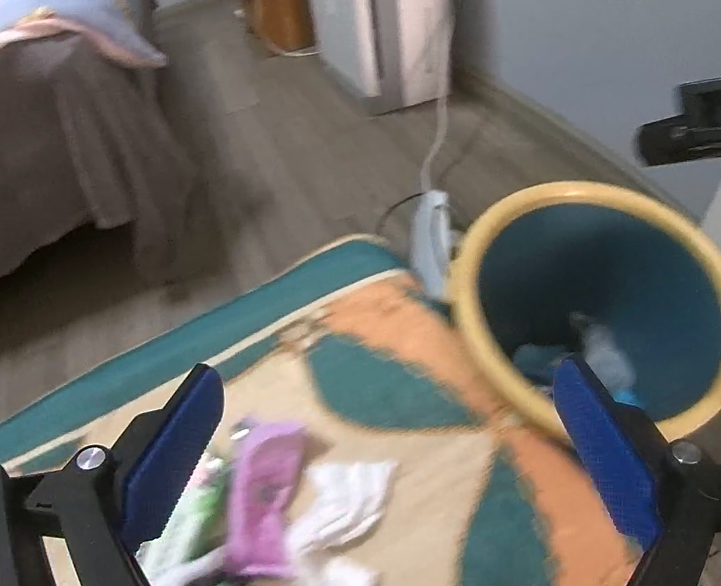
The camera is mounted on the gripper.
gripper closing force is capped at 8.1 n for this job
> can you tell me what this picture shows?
a gripper with blue pads is over a patterned cloth surface with a pink item and some crumpled white bits, next to an open bin in a room with a wood-look floor.
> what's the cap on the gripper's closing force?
the closing force is capped at 8.1 n.
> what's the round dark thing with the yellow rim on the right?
a trash bin
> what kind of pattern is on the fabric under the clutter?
it has big leaf or petal-like shapes in teal and orange on a beige background.
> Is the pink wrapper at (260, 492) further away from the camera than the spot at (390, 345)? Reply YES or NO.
NO
